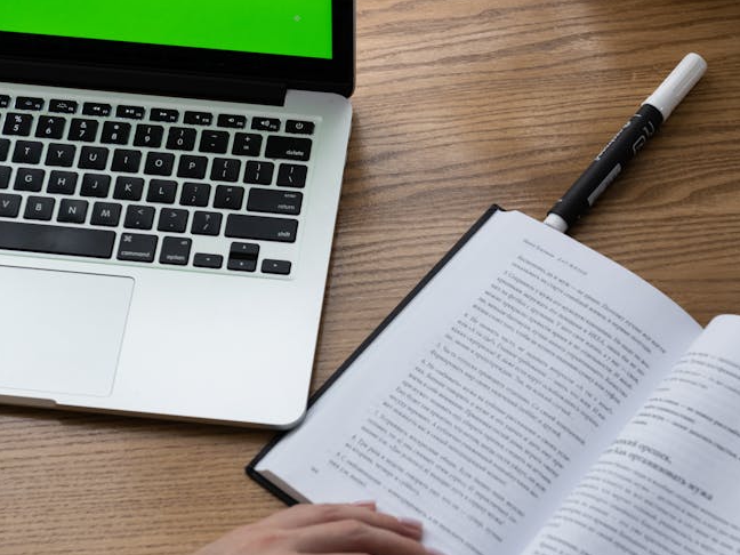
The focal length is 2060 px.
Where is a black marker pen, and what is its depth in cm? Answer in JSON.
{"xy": [626, 144], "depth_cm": 110.4}
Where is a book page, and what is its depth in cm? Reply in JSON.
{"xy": [487, 394], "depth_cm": 102.0}
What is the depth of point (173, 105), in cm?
110.4
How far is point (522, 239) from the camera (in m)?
1.07
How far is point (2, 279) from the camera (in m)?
1.06
